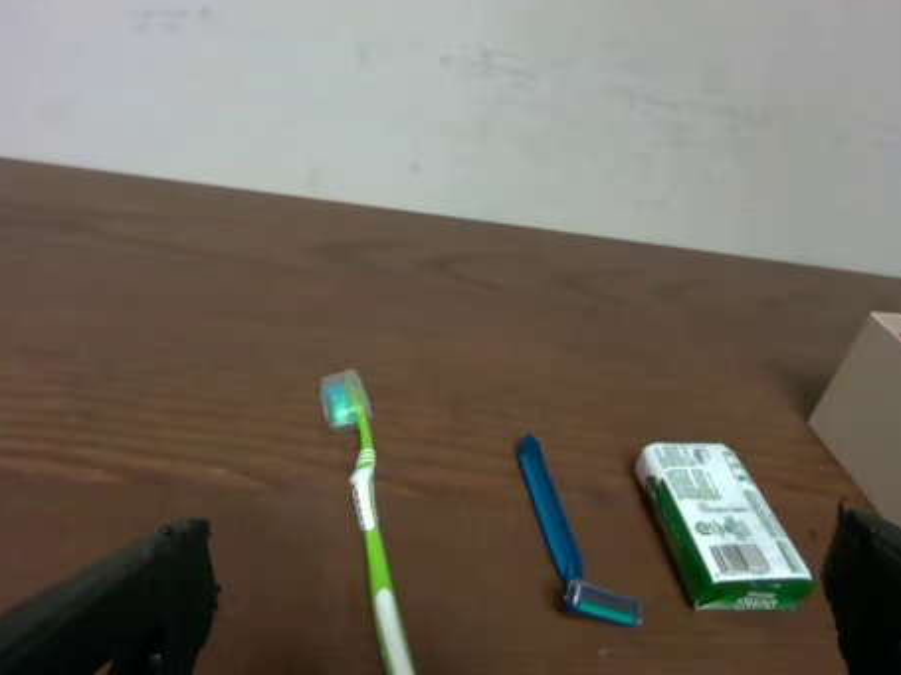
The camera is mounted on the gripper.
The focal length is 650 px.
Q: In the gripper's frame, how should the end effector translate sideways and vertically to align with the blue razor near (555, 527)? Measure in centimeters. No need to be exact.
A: Go 2 cm right and 15 cm down.
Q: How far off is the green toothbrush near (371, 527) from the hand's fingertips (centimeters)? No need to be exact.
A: Distance is 21 cm.
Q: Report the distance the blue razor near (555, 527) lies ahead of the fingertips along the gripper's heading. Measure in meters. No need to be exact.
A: Approx. 0.16 m.
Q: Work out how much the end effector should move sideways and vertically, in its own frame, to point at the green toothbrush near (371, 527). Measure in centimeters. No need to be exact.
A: Go 6 cm left and 14 cm down.
